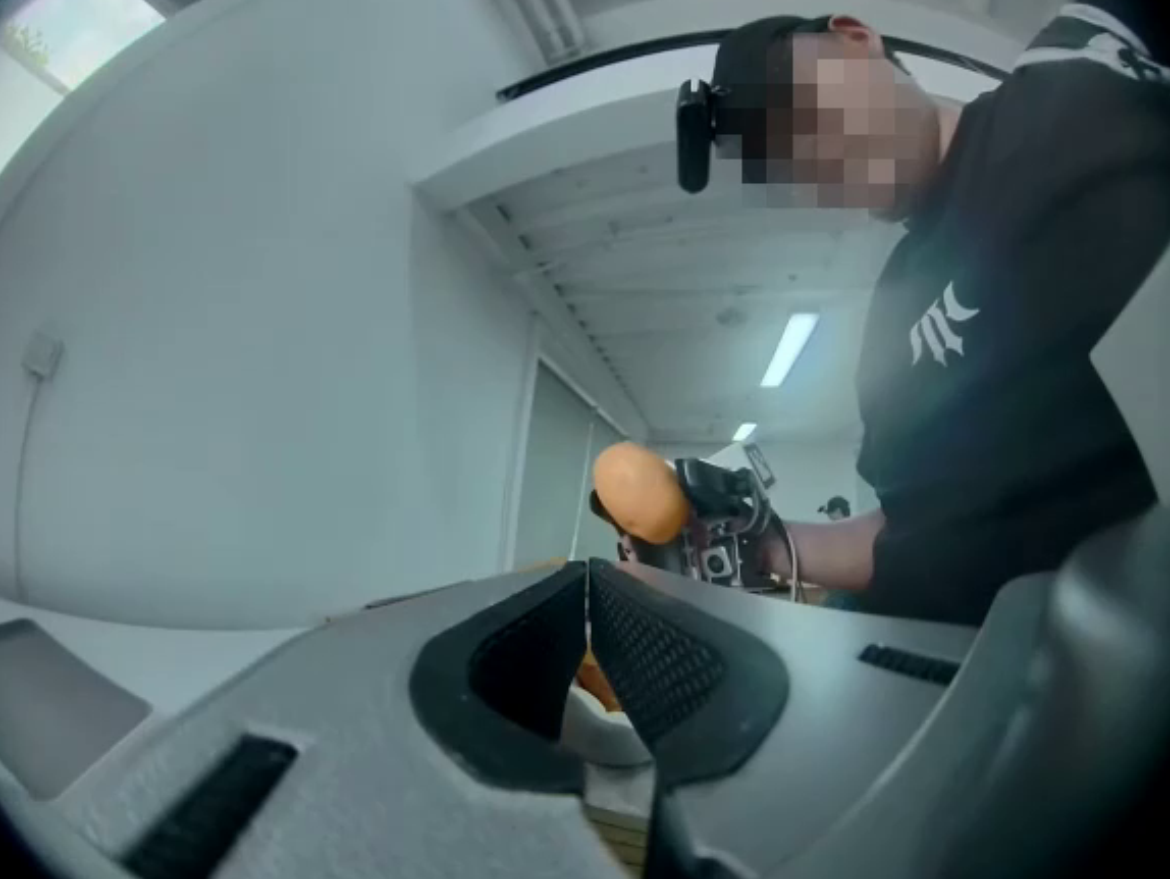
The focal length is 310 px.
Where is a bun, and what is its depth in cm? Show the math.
Pixel: (634, 492)
Opposite edges: (593, 461), (683, 525)
Span in pixels = sqrt((683 - 593)**2 + (525 - 461)**2) = 110 px
Actual span ~ 8.5 cm
Distance from the camera = focal length * actual span / span in pixels = 310 * 8.5 / 110 = 24.0 cm
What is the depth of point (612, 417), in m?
3.450
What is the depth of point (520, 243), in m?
1.535
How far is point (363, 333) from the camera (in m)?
0.898
